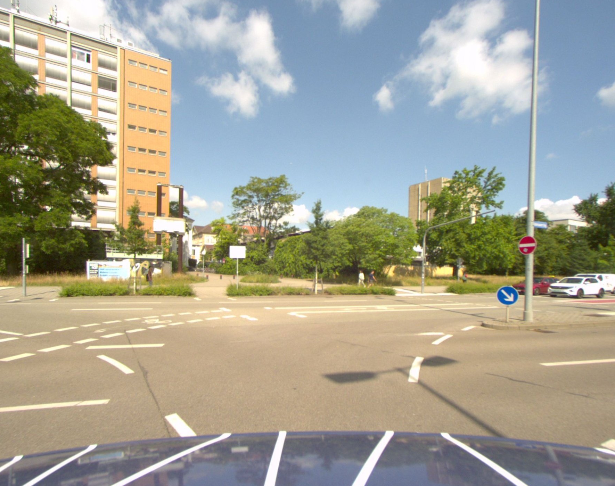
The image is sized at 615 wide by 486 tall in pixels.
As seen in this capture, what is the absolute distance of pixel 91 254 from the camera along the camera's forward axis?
32.8 m

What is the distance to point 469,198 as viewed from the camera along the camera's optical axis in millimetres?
43683

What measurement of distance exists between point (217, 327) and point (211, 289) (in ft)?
51.8

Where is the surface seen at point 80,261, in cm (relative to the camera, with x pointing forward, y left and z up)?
(3142, 2395, -195)

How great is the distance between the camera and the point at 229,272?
179 ft

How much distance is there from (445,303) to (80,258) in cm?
3434

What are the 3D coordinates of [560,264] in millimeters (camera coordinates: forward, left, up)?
(59095, -43977, -4039)

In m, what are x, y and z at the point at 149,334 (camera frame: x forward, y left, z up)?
(8.12, 4.33, -2.48)

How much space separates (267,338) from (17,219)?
27070 millimetres

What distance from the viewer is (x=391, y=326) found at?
969 cm

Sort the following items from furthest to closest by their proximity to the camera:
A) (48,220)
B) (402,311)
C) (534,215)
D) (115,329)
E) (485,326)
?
(534,215), (48,220), (402,311), (485,326), (115,329)

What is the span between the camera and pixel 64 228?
27098 mm

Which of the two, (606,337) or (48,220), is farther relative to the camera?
(48,220)

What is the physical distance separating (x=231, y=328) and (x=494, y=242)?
3968cm

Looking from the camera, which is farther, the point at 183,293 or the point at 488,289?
the point at 488,289

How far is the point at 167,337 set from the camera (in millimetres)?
7797

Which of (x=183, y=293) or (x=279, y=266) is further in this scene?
(x=279, y=266)

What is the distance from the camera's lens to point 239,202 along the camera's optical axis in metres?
49.7

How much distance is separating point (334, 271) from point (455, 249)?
1444 centimetres

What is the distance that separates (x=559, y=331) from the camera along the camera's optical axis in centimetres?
954

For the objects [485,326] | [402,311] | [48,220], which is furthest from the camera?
[48,220]

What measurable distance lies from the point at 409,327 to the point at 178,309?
10.00 meters

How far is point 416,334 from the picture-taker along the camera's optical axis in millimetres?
8472
